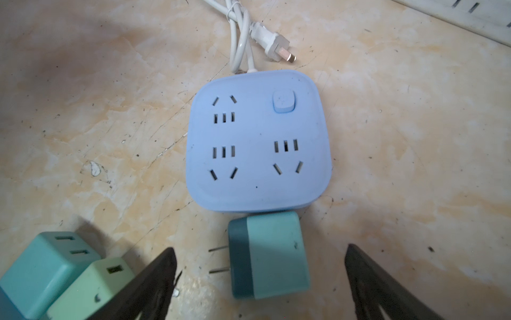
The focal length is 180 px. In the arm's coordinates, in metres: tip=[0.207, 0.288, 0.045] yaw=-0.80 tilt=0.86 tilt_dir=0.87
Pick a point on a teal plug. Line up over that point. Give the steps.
Teal plug: pixel (268, 268)
Going straight down, the gripper lands at: (260, 257)
Gap right in the image ≈ 0.005 m
Gap up in the image ≈ -0.005 m
Image right, in the arm's axes = (cos(yaw), sin(yaw)) = (cos(-0.80), sin(-0.80)) = (0.697, -0.717)
Image up, in the arm's axes = (-sin(yaw), cos(yaw)) = (0.717, 0.697)
Move = gap right × image right + gap up × image up = 0.005 × (0.697, -0.717) + (-0.005) × (0.717, 0.697) = (0.000, -0.007) m
Goal = tip + move = (0.207, 0.288) + (0.000, -0.007) = (0.207, 0.281) m
Length of the move = √(0.000² + (-0.007)²) = 0.007 m
Lined up before moving (within 0.02 m)? 0.007 < 0.02, so yes
